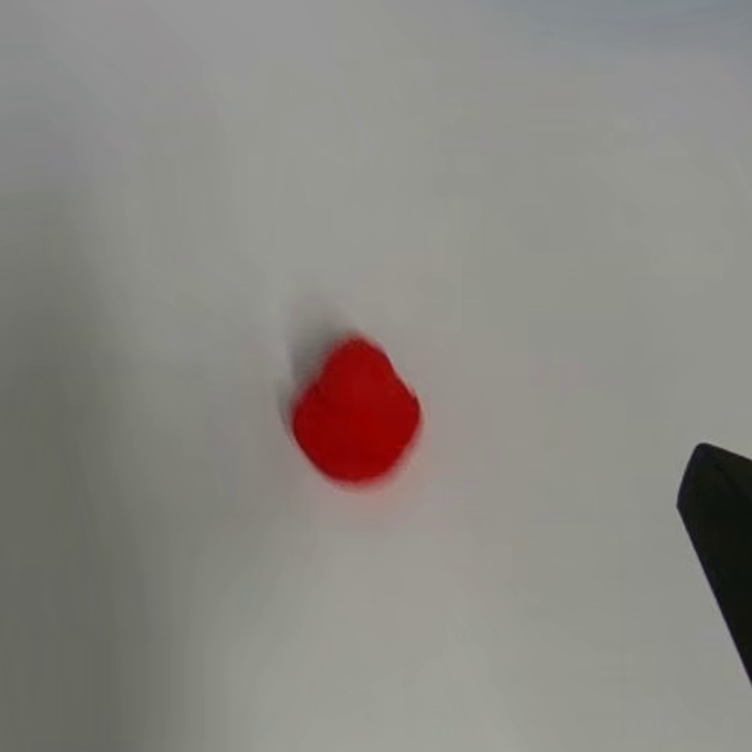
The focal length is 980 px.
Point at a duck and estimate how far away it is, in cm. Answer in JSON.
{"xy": [356, 412], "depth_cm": 33.9}
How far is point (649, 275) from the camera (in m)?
0.382
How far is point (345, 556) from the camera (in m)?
0.356
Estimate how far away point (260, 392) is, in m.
0.380
